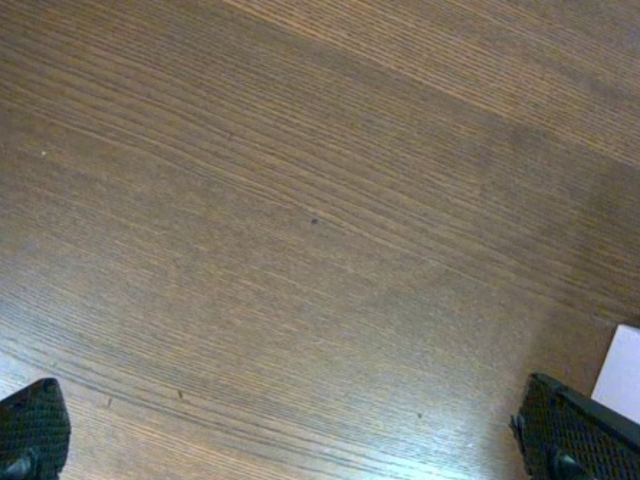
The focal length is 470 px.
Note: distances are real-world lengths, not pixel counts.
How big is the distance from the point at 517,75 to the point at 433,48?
5.6cm

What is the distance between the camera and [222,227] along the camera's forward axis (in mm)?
302

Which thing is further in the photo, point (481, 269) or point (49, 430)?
point (481, 269)

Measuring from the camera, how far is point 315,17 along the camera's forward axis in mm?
289

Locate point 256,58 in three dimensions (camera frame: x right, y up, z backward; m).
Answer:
(-0.040, 0.114, -0.290)

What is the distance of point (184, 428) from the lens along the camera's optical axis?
0.318 metres

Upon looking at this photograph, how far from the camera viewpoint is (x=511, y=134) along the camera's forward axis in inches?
12.03

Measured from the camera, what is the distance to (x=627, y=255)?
320 millimetres

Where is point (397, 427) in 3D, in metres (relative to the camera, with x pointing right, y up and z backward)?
(0.054, -0.130, -0.327)

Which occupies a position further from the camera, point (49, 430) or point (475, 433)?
point (475, 433)

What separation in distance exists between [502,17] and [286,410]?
11.51 inches

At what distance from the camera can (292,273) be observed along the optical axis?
1.013 ft

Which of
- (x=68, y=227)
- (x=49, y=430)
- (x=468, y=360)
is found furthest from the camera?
(x=468, y=360)

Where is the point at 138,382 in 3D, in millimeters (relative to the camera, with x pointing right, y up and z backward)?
(-123, -97, -312)

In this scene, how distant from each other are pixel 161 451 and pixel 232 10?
297 mm

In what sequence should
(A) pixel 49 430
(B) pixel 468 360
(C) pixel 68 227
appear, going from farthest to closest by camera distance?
(B) pixel 468 360, (C) pixel 68 227, (A) pixel 49 430

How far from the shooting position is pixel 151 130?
291 mm

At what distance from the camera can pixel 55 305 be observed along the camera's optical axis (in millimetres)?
302

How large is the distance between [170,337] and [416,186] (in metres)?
0.191

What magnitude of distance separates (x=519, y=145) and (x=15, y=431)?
0.308 m

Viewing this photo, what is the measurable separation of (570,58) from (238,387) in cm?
30.5

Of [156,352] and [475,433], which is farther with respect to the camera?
[475,433]

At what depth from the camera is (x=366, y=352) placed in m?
0.319
